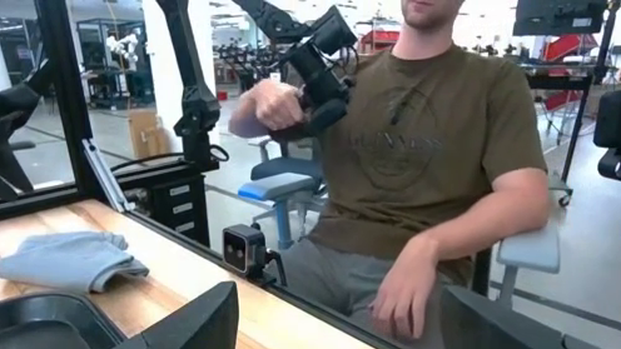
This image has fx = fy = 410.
Prompt: Is the black tray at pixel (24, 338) on the gripper's right or left side? Return JSON.
Response: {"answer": "left"}

Prompt: Is the grey napkin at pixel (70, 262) on the gripper's right or left side? Return JSON.
Response: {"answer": "left"}

Prompt: How far away does the black tray sit from the point where this was shot, in inches? Return JSON.
Response: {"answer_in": 14.4}

Prompt: How much reach is still needed along the approach axis to get level with the grey napkin, in inches? Return JSON.
Response: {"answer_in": 12.1}

Prompt: To aim the TCP right at the black tray, is that up or down in the image? Return JSON.
Response: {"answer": "down"}

